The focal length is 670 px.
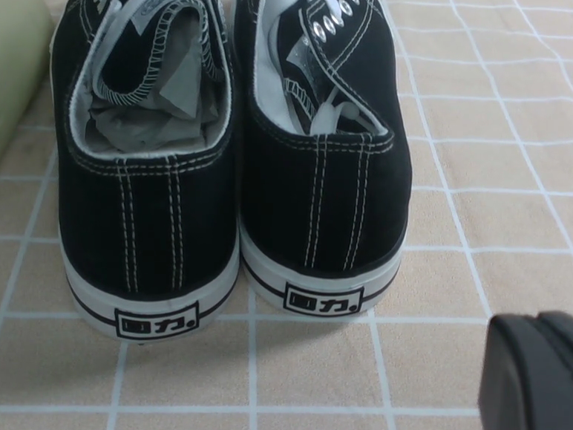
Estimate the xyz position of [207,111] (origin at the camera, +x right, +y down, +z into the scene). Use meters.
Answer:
(-0.033, -0.043, 0.277)

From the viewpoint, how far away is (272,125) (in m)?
0.23

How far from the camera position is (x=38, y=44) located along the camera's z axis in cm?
34.1

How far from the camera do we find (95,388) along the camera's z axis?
252mm

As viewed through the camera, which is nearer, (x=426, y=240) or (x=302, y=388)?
(x=302, y=388)

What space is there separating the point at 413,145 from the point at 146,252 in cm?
19.2

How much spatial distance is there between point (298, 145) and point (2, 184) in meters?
0.18

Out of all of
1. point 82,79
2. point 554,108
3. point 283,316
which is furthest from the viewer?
point 554,108

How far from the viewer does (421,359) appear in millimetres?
268

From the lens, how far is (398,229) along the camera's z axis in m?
0.25

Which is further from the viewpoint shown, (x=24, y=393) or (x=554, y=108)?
(x=554, y=108)

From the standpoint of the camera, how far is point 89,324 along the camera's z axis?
27.2 centimetres

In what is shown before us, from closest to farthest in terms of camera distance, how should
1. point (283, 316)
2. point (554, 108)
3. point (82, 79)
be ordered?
1. point (82, 79)
2. point (283, 316)
3. point (554, 108)

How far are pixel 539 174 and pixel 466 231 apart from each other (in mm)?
64

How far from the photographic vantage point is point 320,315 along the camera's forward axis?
27.5cm

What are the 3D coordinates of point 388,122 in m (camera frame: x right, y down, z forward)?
(0.035, -0.032, 0.234)

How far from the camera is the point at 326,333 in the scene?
27.5 cm

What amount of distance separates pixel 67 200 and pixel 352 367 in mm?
124

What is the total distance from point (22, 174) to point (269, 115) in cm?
16.9

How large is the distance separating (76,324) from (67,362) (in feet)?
0.06

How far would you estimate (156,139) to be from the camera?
27.5 cm

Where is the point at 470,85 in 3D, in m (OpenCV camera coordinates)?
(0.113, -0.080, 0.420)
